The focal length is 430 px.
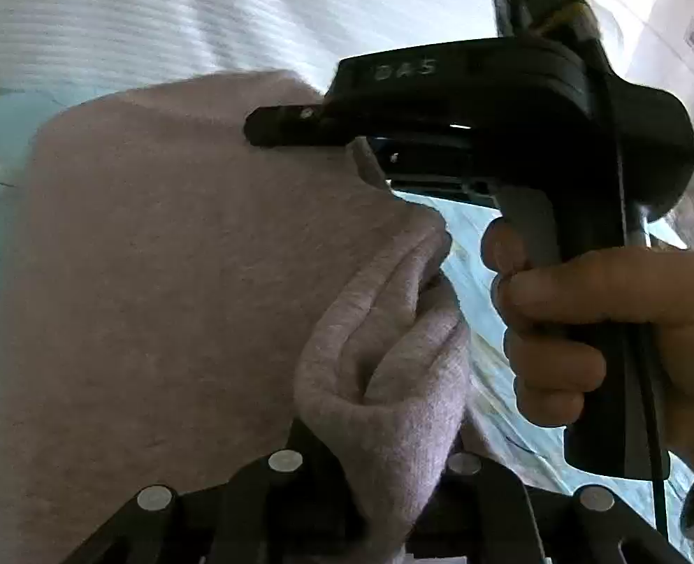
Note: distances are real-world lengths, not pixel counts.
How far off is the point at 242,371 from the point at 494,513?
8.9 centimetres

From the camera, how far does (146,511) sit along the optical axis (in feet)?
0.216

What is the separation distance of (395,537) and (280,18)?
48.3cm

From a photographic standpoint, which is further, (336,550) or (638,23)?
(638,23)

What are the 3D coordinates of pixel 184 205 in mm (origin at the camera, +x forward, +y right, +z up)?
(156, -63, 29)

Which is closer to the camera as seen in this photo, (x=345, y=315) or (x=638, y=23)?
(x=345, y=315)

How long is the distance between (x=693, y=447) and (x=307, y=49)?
0.499 metres

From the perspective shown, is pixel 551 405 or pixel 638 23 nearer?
pixel 551 405

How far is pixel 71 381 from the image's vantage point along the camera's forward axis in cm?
13.6

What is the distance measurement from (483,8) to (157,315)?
0.604 m

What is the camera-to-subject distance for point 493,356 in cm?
27.0

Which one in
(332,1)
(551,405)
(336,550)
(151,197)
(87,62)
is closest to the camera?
(336,550)

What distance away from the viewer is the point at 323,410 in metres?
0.078

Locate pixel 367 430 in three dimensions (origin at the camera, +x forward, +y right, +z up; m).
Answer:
(0.072, 0.003, -0.026)

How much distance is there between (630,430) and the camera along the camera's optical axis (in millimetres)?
112

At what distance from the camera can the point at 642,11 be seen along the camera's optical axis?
752 mm

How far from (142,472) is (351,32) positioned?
0.490 metres

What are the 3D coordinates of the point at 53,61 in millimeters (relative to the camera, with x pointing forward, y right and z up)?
(328, -309, 222)

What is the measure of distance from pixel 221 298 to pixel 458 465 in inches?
3.59

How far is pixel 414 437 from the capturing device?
2.88 inches

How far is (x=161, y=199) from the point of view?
16.0 cm

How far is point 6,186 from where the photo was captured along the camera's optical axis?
24.6cm

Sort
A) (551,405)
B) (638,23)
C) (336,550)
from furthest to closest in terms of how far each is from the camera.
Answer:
(638,23) → (551,405) → (336,550)
